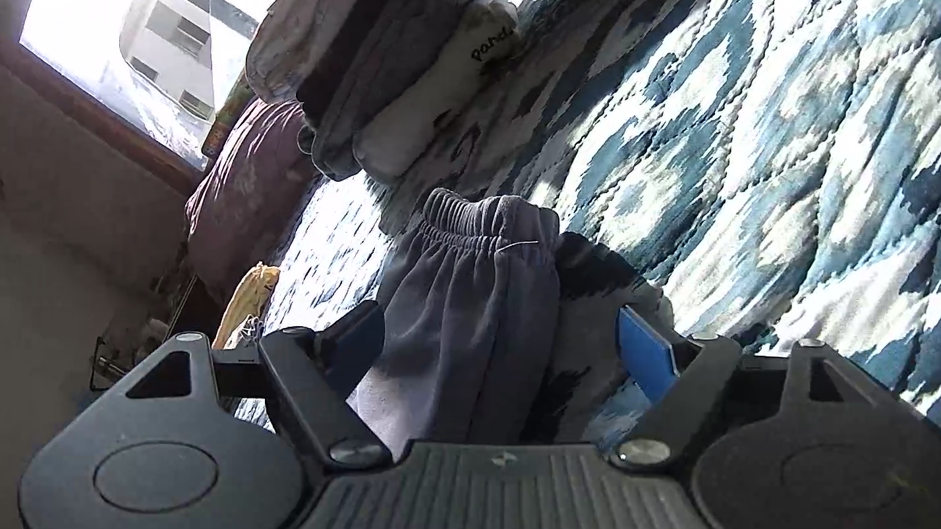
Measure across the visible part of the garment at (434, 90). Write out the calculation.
Real size ~ 20.2 cm
Opposite edges: (363, 168), (512, 6)
Apparent size = sqrt((512 - 363)**2 + (168 - 6)**2) = 220 px
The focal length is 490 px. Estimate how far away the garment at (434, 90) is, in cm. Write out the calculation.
Depth = focal length * real size / apparent size = 490 * 20.2 / 220 = 45.0 cm
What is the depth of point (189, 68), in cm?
163.5
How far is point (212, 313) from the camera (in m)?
1.590
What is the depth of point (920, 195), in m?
0.087
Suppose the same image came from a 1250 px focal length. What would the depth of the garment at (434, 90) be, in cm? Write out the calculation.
Depth = focal length * real size / apparent size = 1250 * 20.2 / 220 = 114.8 cm
